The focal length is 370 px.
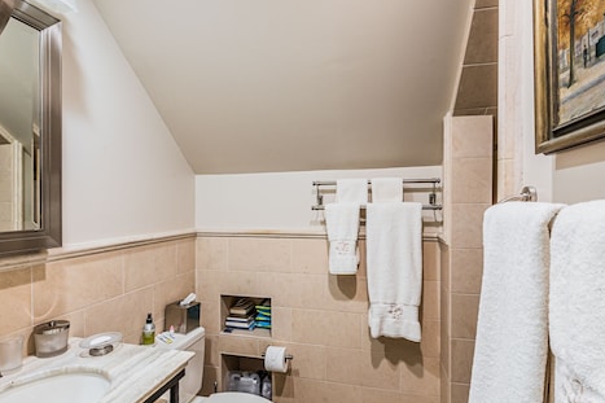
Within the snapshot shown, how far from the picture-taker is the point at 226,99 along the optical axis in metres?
1.96

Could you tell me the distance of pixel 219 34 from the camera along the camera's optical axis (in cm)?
166

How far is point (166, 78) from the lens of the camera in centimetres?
185

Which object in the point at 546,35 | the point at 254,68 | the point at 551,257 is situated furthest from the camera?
the point at 254,68

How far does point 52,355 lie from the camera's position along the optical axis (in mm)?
1216

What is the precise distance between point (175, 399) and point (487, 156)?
64.7 inches

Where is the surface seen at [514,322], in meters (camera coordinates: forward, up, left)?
(0.69, -0.21, -0.37)

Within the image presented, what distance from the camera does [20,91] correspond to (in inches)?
46.6

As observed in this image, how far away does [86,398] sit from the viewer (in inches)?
43.0

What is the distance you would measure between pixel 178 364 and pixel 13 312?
0.56 meters

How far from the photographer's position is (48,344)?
1.21 meters

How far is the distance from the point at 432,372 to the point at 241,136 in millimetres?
1689

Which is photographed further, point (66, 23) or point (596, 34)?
point (66, 23)

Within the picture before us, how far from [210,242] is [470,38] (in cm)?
181

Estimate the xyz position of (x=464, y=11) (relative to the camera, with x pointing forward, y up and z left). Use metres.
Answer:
(1.52, 0.77, -0.65)

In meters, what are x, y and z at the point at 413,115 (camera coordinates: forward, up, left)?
(1.95, 0.44, -0.57)

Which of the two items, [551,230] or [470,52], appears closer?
[551,230]

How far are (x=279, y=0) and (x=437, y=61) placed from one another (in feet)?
2.48

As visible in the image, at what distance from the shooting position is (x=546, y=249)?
643 millimetres

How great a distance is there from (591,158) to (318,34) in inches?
49.3

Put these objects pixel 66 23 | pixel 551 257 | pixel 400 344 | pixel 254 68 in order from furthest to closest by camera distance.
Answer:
pixel 400 344, pixel 254 68, pixel 66 23, pixel 551 257

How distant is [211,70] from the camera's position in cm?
182

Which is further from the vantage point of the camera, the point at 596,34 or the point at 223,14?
the point at 223,14
